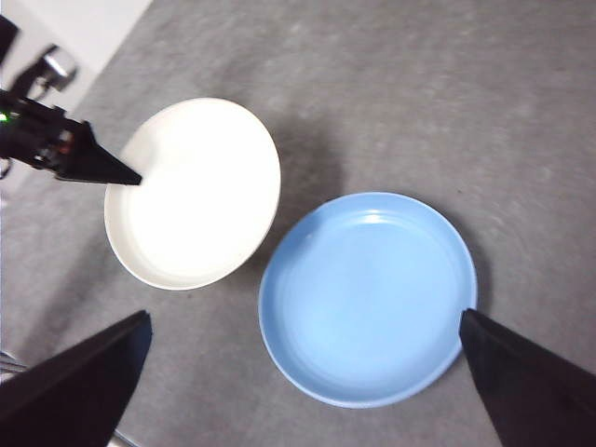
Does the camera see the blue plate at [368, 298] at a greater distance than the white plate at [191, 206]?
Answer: no
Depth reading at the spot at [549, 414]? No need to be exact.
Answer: about 84 millimeters
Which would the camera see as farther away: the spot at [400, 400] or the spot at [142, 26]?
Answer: the spot at [142, 26]
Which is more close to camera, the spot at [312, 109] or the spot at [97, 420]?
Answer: the spot at [97, 420]
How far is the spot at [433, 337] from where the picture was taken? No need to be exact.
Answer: about 353 millimeters
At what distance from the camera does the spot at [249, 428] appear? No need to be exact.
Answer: about 385 millimeters
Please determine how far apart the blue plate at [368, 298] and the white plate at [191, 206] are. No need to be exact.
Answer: about 211 millimeters
